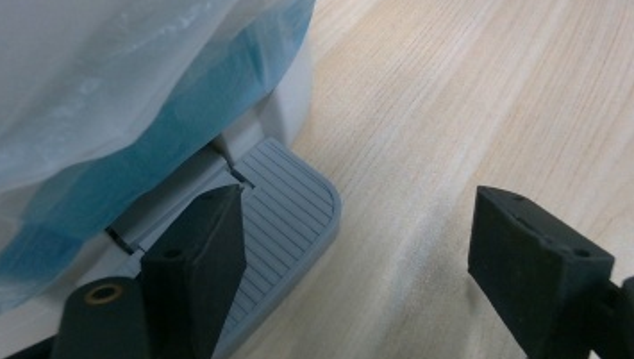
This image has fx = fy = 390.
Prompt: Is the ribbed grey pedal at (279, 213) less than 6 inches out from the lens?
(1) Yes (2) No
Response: 1

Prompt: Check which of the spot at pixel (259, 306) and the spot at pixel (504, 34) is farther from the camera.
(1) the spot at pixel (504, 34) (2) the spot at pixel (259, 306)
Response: 1

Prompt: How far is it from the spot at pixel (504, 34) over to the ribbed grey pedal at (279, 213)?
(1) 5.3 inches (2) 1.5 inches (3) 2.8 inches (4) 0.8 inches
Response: 1

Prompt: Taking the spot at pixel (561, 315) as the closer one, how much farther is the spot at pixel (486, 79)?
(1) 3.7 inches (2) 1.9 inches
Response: 1

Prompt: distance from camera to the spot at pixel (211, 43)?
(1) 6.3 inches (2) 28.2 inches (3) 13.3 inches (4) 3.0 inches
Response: 4

